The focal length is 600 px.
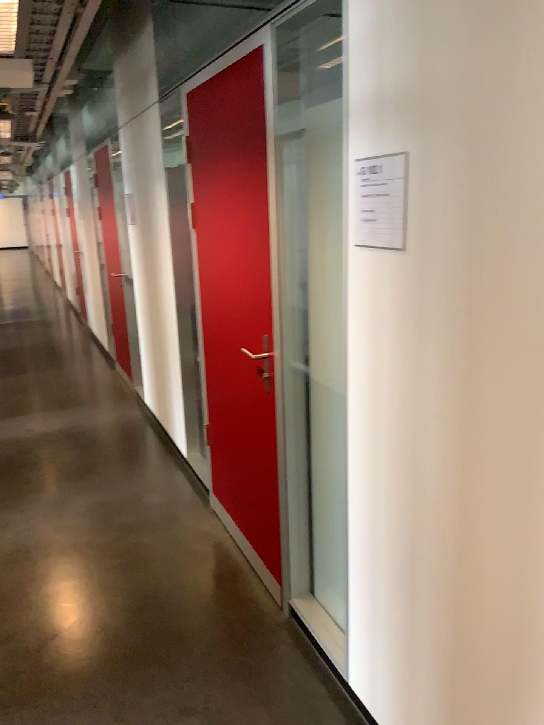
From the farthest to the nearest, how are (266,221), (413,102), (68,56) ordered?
(68,56), (266,221), (413,102)

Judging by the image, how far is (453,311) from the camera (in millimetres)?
1252

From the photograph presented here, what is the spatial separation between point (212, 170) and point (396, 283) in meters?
1.46

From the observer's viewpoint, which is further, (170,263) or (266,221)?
(170,263)

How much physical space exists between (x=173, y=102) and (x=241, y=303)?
158cm

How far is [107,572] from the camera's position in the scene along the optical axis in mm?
2730

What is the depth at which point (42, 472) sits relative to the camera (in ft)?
12.4

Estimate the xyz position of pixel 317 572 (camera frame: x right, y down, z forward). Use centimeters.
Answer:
(18, 84, 232)

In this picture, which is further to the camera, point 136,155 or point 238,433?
point 136,155

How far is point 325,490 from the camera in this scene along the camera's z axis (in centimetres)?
219

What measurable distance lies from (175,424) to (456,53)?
3178 millimetres

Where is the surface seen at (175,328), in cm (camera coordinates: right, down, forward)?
(-59, -16, 375)

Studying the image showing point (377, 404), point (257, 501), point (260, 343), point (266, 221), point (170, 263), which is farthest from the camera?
point (170, 263)

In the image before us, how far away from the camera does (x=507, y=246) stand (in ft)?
3.58

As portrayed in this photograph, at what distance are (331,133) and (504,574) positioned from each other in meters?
1.34

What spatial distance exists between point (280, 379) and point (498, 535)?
1072mm

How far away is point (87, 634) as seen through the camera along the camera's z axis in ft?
7.67

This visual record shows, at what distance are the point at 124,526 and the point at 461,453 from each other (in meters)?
2.26

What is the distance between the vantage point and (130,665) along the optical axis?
7.14 feet

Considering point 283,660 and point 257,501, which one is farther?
point 257,501

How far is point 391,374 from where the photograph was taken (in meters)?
1.52

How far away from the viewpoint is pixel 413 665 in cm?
157

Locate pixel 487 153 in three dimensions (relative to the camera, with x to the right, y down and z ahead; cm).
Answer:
(40, -37, 111)
